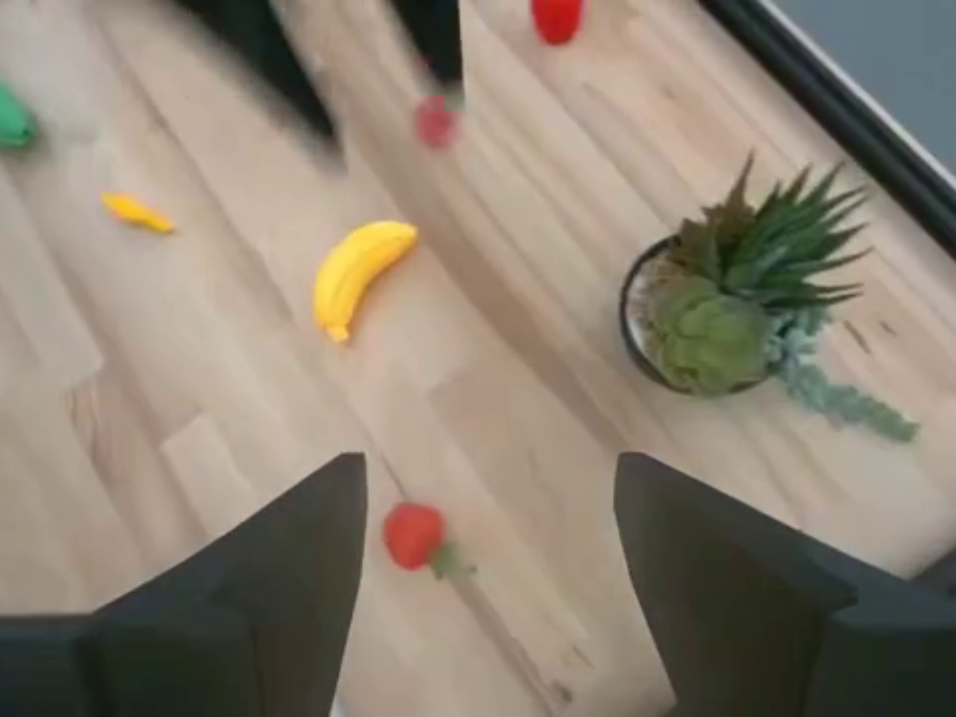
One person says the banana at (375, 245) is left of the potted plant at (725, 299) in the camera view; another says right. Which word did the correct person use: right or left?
left
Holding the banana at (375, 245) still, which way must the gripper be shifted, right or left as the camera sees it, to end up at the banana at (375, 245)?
left
